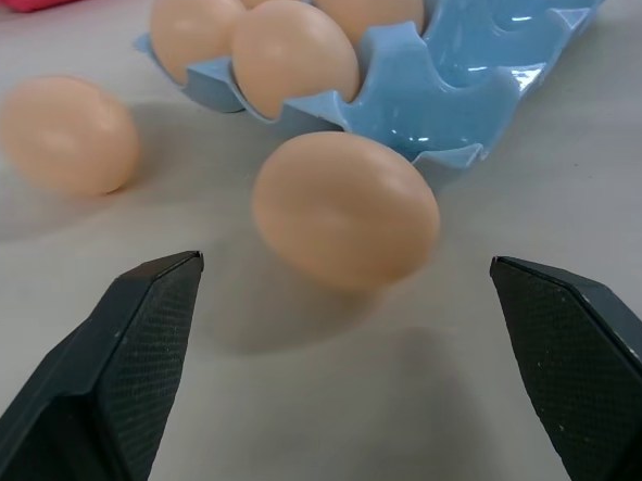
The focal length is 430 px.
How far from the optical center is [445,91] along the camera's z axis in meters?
0.144

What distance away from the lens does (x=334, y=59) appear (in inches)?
5.32

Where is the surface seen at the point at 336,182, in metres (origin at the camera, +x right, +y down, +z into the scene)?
(0.003, -0.013, 0.098)

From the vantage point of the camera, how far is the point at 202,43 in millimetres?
152

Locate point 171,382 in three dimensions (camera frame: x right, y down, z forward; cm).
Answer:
(-2.8, 2.7, 8.0)

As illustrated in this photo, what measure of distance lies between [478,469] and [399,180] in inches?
2.49

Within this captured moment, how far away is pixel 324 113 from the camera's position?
125 mm

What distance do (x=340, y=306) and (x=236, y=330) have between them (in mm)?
29

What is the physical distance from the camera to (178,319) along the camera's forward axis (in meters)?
0.087

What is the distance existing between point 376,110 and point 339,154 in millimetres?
47

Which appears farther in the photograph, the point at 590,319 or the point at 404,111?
the point at 404,111

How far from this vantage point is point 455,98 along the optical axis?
5.74 inches

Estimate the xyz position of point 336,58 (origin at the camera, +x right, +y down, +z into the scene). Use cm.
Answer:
(0.5, -5.8, 13.6)

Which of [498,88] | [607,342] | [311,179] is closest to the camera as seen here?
[607,342]

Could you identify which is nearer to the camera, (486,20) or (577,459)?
(577,459)

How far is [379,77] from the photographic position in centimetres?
14.0

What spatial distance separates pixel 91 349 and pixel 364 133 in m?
0.102

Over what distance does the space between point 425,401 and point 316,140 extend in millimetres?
66

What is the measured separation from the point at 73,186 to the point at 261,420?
0.101 m

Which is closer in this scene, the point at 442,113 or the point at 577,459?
the point at 577,459

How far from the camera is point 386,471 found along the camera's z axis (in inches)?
3.47

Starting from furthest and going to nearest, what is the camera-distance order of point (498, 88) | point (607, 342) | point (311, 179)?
point (498, 88), point (311, 179), point (607, 342)

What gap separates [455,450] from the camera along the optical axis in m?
0.089
